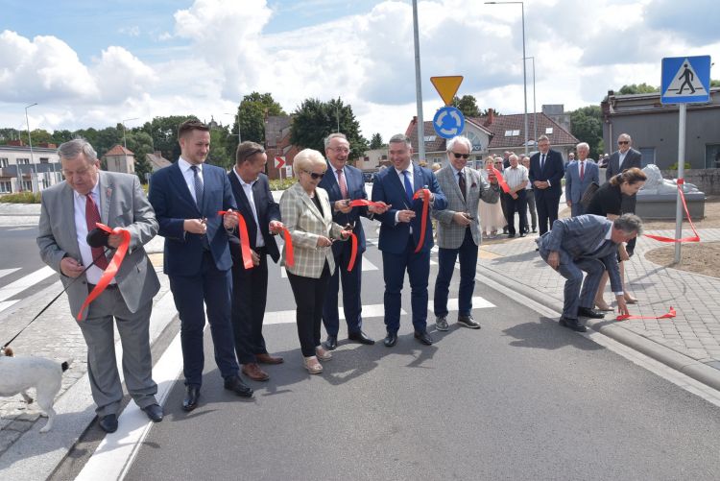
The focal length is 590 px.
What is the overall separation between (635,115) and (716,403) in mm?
31741

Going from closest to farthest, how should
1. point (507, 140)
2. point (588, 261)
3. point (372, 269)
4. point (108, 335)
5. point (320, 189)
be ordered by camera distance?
point (108, 335) → point (320, 189) → point (588, 261) → point (372, 269) → point (507, 140)

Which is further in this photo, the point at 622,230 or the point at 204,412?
the point at 622,230

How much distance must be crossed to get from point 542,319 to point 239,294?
3632mm

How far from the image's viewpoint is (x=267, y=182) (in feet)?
17.5

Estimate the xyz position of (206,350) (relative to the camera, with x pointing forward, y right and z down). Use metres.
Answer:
(6.11, -1.57, 1.13)

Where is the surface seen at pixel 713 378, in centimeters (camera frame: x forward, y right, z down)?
(464, 276, 108)

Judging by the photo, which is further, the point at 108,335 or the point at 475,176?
the point at 475,176

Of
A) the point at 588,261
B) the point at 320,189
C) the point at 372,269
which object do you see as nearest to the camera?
the point at 320,189

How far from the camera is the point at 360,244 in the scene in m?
5.92

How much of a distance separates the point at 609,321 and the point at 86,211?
5283 millimetres

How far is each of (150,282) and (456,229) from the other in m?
3.33

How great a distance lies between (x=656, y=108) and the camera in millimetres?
32688

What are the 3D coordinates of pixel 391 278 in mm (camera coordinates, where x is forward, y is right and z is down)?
(6098, 320, 394)

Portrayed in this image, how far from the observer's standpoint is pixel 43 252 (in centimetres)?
401

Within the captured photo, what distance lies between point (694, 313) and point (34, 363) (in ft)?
20.7

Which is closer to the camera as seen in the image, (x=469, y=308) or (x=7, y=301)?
(x=469, y=308)

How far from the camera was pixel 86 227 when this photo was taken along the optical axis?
405 centimetres

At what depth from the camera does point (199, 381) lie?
4.68 metres

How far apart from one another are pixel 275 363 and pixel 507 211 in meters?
9.69

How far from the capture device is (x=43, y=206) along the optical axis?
4.03 metres

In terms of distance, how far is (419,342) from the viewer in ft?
20.1

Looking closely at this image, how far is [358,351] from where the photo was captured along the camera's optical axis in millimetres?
5887
